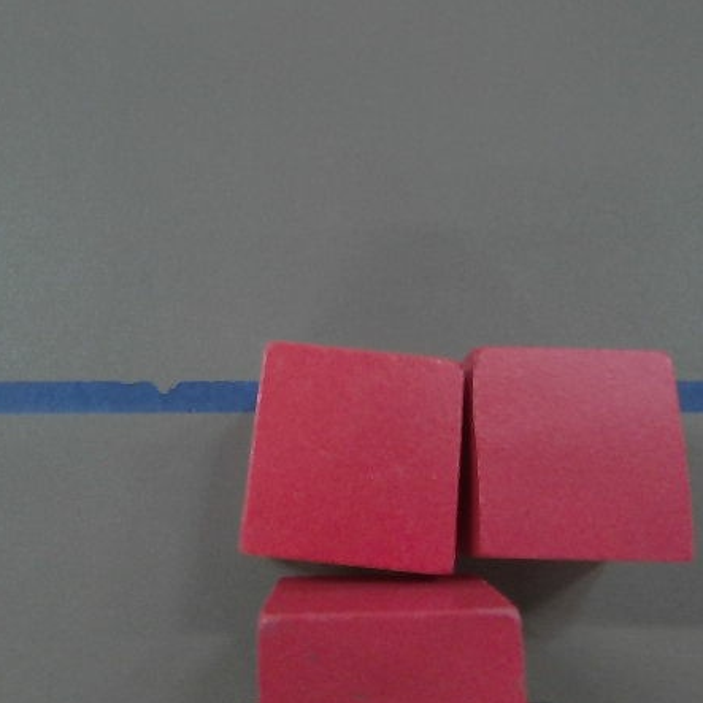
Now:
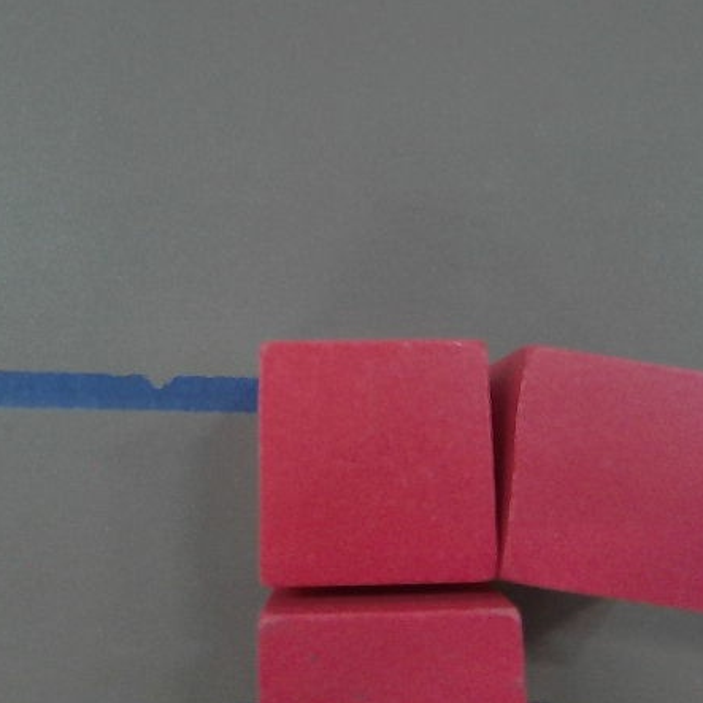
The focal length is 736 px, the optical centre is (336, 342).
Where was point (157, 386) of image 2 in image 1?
[163, 391]
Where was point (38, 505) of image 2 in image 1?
[56, 501]
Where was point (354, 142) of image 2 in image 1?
[335, 173]
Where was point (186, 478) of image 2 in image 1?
[190, 473]
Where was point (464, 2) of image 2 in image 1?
[428, 52]
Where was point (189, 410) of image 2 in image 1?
[192, 412]
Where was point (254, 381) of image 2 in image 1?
[251, 383]
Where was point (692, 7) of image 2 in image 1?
[630, 48]
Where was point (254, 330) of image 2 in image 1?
[249, 340]
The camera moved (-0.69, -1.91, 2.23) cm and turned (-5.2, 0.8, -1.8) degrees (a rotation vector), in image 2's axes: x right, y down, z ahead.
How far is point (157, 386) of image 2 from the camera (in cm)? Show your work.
In image 1: (163, 391)
Lens distortion: small
Without the rotation = (163, 391) rotated by (5.2, -0.8, 1.8) degrees = (152, 319)
Disparity in y = 319 - 386 = -67 px
Pixels from centre = 319 - 342 = -23 px
Depth = (focal length · move down - pixels from centre · move ahead) / disparity = (736 · (-1.91) - (-23) · 2.23) / (-67) = (-1405.76 - (-51.29)) / (-67) = -1354.47 / (-67) = 20.2 cm
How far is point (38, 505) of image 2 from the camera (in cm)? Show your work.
In image 1: (56, 501)
Lens distortion: small
Without the rotation = (56, 501) rotated by (5.2, -0.8, 1.8) degrees = (45, 424)
Disparity in y = 424 - 505 = -81 px
Pixels from centre = 424 - 342 = 82 px
Depth = (focal length · move down - pixels from centre · move ahead) / disparity = (736 · (-1.91) - 82 · 2.23) / (-81) = (-1405.76 - 182.86) / (-81) = -1588.62 / (-81) = 19.6 cm
